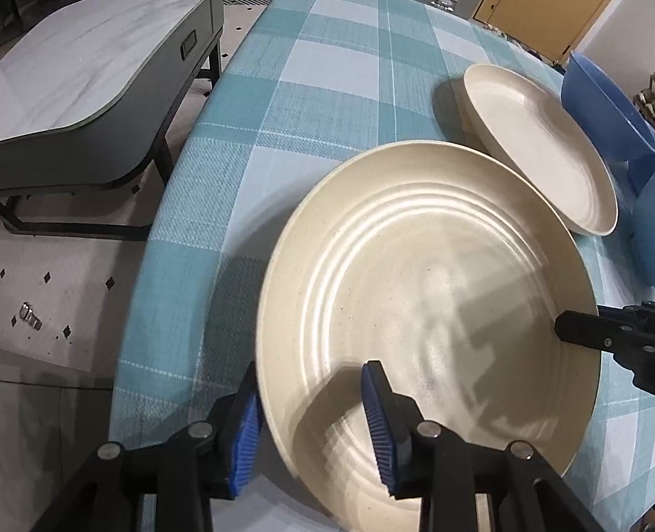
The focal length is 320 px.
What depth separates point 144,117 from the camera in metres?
0.378

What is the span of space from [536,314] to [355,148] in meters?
0.151

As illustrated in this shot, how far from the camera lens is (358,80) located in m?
0.219

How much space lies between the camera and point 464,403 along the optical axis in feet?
0.452

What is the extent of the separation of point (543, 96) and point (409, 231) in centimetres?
28.9

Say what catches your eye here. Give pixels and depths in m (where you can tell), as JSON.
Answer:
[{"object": "large cream plate", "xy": [428, 322], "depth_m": 0.150}, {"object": "teal checked cloth", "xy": [320, 115], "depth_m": 0.195}, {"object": "grey marble-topped side table", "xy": [76, 74]}]

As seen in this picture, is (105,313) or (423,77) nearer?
(423,77)

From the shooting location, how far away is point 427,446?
0.223ft

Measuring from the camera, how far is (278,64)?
212 mm

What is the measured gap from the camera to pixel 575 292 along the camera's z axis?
152mm

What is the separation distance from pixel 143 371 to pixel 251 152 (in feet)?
0.434

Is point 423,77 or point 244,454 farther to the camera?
point 423,77

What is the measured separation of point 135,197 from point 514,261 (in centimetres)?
72.0

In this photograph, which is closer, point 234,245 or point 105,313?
point 234,245

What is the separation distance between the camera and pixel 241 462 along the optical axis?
0.230 feet

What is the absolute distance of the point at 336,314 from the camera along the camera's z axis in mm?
137

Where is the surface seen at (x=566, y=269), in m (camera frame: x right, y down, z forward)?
(0.150, -0.001, 0.157)

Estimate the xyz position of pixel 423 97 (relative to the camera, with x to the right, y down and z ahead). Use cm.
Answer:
(7.9, -14.0, 22.6)
